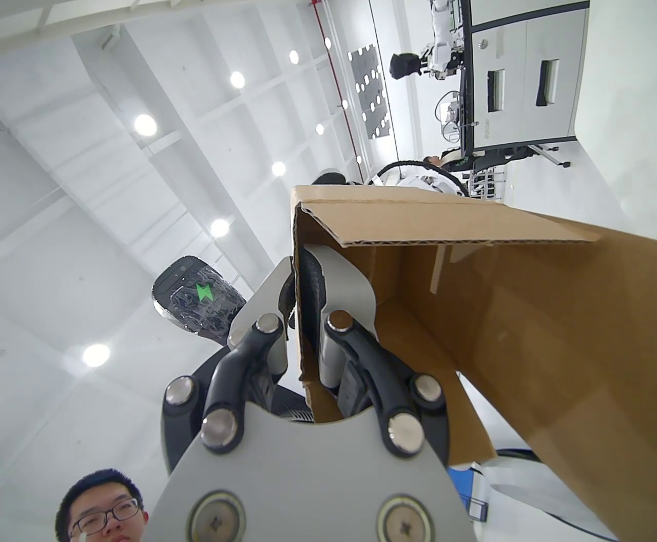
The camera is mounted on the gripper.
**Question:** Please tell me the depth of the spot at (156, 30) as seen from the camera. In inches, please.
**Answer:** 123.5in

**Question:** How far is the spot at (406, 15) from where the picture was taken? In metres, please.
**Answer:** 4.436m

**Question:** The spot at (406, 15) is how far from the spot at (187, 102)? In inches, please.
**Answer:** 178.9in

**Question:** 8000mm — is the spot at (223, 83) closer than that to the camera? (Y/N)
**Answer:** Y

